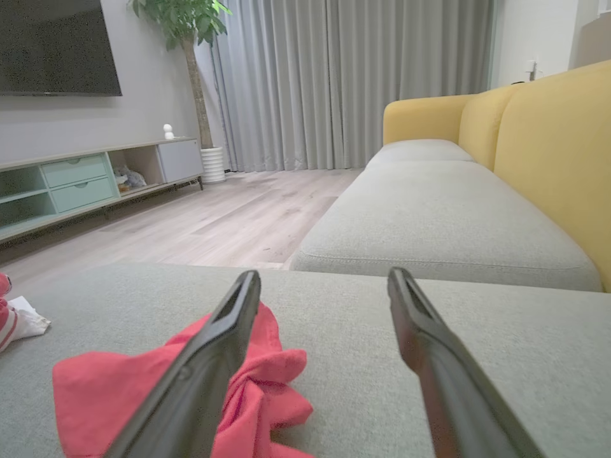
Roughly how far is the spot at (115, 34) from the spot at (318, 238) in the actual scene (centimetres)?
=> Approximately 297 cm.
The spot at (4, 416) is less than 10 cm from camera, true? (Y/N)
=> N
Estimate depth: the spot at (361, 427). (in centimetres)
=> I'd estimate 20 cm.
